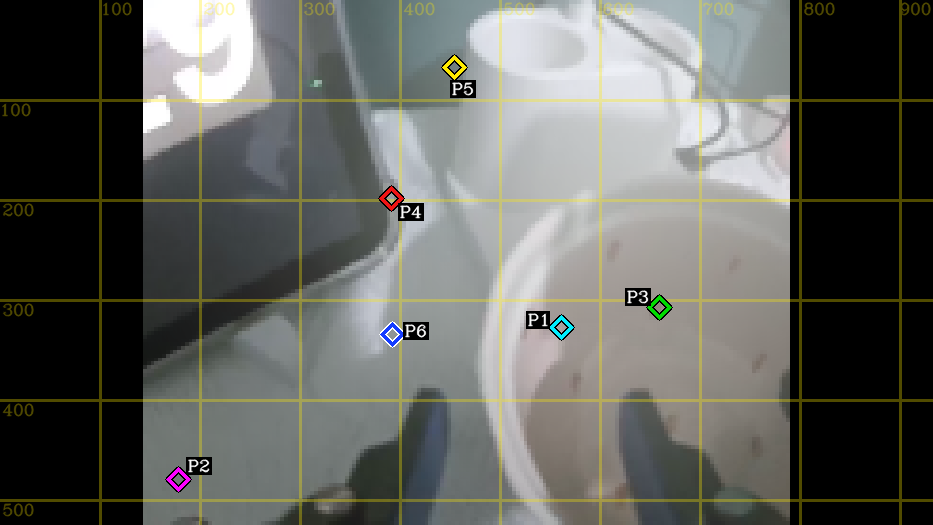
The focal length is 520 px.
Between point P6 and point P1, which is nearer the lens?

Point P1.

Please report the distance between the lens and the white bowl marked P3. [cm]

15.7 cm.

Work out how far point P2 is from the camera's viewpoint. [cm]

13.2 cm.

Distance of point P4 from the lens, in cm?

16.7 cm.

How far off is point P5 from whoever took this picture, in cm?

22.2 cm.

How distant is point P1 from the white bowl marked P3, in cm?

3.9 cm.

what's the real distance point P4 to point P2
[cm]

11.5 cm.

